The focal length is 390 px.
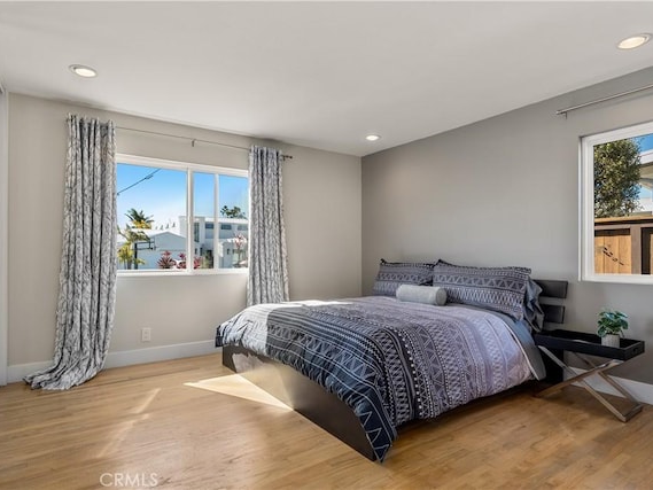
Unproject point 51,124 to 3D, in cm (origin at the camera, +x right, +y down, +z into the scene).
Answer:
(-241, -105, 340)

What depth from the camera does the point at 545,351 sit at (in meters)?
3.08

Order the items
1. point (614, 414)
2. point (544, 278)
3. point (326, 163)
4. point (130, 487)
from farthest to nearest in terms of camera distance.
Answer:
point (326, 163)
point (544, 278)
point (614, 414)
point (130, 487)

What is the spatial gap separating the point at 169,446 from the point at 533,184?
345 cm

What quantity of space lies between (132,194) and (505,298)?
356 centimetres

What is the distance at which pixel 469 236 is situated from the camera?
4.04 m

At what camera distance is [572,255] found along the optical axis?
3.25 meters

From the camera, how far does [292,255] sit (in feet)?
15.8

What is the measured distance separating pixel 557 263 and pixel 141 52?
3.55m

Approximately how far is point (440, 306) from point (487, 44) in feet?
6.43

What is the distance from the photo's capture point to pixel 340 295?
521 cm

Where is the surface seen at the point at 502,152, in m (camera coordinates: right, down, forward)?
(1.66, -0.88, 3.77)

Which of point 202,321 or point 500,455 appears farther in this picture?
point 202,321

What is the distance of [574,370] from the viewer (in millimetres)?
3190

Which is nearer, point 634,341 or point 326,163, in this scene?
point 634,341

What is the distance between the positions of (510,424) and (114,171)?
3.78 m

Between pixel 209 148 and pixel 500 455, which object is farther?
pixel 209 148

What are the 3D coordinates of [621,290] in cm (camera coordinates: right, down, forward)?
(219, 34, 298)

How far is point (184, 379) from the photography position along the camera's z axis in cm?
336

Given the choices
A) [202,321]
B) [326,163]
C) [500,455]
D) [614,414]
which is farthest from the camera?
[326,163]

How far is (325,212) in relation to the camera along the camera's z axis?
16.7 ft

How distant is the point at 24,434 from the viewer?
7.58 ft

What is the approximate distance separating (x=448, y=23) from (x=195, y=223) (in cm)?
305
